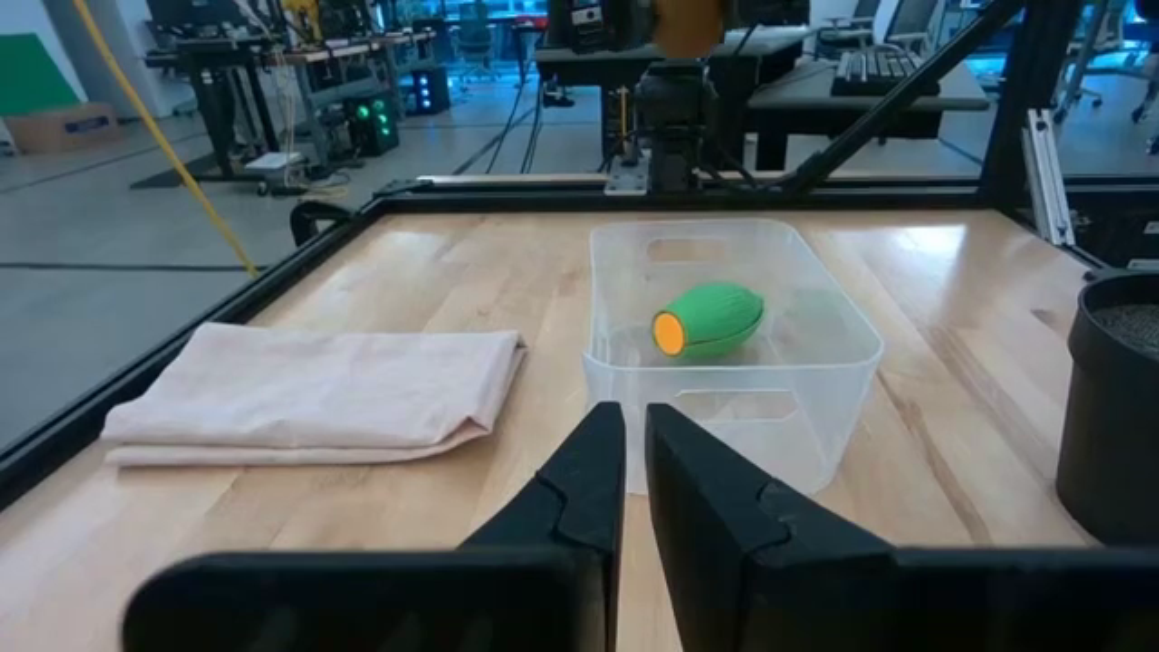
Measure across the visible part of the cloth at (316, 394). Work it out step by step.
True span ≈ 22.2 cm
Endpoints: (143, 394), (504, 394)
Span in the image = 504 - 143 = 361 px
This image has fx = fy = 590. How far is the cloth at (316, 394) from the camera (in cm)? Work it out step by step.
Depth = focal length × true span / span in the image = 590 × 22.2 / 361 = 36.3 cm
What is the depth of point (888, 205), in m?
0.654
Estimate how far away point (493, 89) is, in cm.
525.5
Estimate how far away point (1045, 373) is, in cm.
37.0
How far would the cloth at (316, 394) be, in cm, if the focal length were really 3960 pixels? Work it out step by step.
Depth = focal length × true span / span in the image = 3960 × 22.2 / 361 = 243.5 cm
